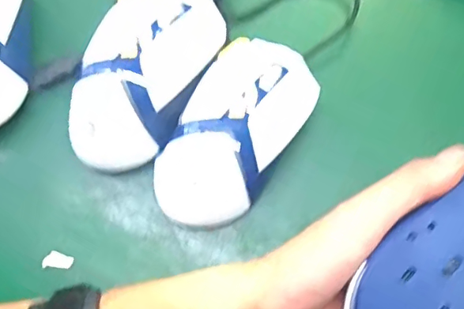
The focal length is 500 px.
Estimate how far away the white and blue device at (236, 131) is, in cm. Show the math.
Edge pixels: (288, 46), (174, 222)
Physical size ≈ 12.8 cm
Size in pixels = sqrt((288 - 174)^2 + (222 - 46)^2) = 210 px
Depth = focal length * physical size / size in pixels = 500 * 12.8 / 210 = 30.5 cm
